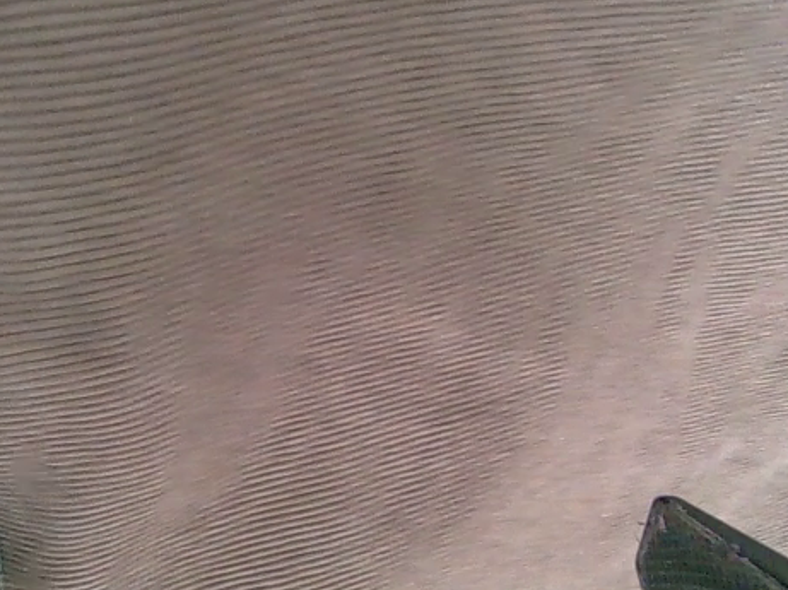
gripper advance to level with the pants at (311, 233) (mm): 18
in-plane offset from the gripper's centerline to the pants at (311, 233) (mm; use signs: + is right and up): -1, 40
